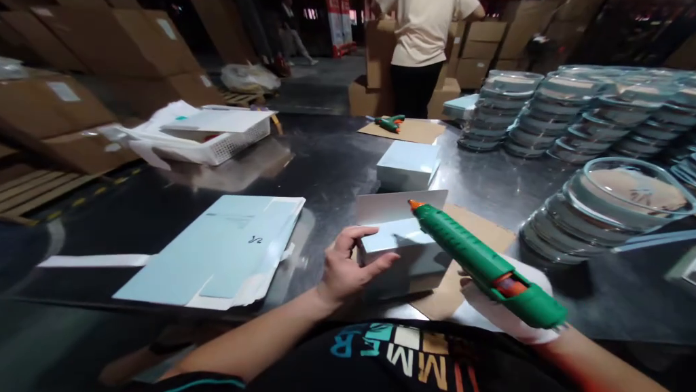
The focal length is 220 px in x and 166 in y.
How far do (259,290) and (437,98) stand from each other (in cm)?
218.3

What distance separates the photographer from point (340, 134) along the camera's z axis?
0.98 m

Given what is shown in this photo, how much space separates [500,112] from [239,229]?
2.885ft

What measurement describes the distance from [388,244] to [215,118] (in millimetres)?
944

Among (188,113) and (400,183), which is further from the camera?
(188,113)

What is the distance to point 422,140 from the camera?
2.911 ft

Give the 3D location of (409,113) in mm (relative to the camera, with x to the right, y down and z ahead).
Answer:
(573, -998, 1952)

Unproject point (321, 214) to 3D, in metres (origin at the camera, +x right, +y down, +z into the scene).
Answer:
(-0.071, 0.070, 0.636)

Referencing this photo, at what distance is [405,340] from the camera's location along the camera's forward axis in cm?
22.7

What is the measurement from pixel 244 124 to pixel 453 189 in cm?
79.0

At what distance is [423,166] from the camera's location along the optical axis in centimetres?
52.8

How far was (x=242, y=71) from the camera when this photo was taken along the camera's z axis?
3.36 meters

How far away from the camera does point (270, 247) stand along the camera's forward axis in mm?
450

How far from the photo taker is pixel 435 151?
57.4cm

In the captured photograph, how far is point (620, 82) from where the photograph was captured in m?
0.50

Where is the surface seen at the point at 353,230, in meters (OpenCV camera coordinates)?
(0.009, 0.058, 0.273)

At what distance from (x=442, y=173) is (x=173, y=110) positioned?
39.96 inches

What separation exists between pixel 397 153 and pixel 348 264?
1.397 ft

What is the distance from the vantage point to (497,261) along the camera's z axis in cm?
15.7

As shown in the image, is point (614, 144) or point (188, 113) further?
point (188, 113)
